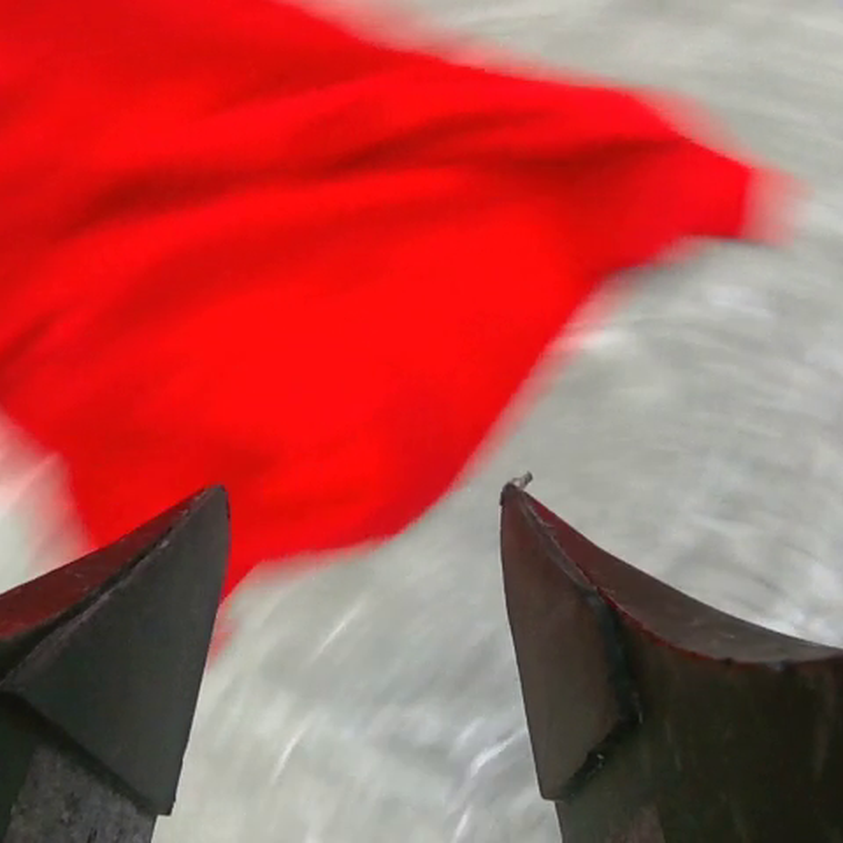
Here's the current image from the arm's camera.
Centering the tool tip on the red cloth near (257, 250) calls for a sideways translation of 4.7 centimeters to the left.
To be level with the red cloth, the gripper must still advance 14.4 centimeters.
